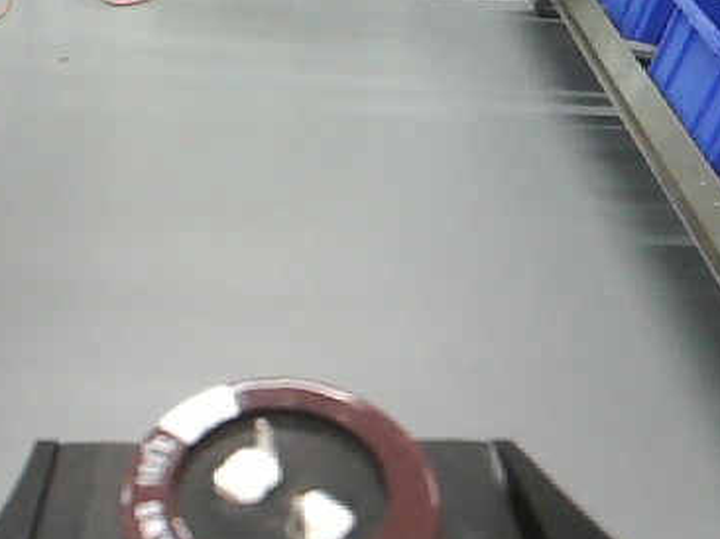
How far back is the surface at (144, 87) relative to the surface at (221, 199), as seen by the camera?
approx. 0.33 m
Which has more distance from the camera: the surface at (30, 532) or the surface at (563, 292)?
the surface at (563, 292)
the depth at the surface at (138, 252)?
approx. 1.81 m
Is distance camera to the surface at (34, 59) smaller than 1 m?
no
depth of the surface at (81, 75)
approx. 2.31 m
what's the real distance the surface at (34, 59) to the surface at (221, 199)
approx. 0.76 m
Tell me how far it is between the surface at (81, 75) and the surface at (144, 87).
approx. 0.16 m
